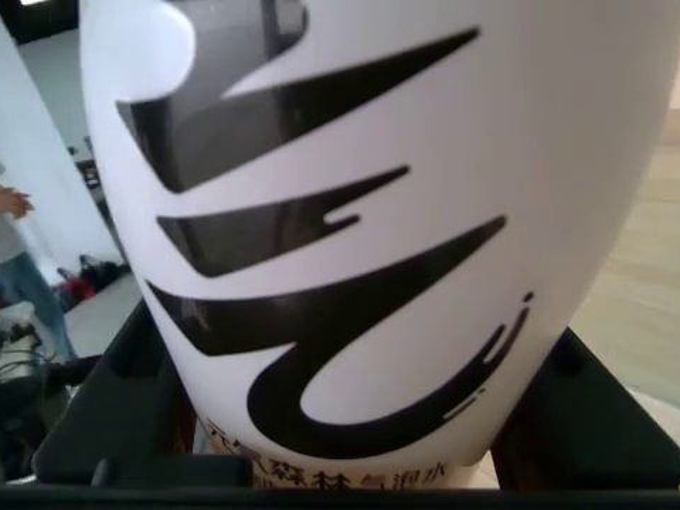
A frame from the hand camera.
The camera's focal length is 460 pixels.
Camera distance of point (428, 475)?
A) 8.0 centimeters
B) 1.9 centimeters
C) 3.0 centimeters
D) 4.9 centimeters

A

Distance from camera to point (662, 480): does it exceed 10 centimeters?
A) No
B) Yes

A

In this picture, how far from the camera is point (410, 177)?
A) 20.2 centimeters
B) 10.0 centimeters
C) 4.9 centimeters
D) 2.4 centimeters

C

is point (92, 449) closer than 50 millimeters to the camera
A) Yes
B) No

B

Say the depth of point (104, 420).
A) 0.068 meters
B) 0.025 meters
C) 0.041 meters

A

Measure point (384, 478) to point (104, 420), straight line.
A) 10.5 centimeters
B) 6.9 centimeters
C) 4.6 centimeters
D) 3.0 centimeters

C

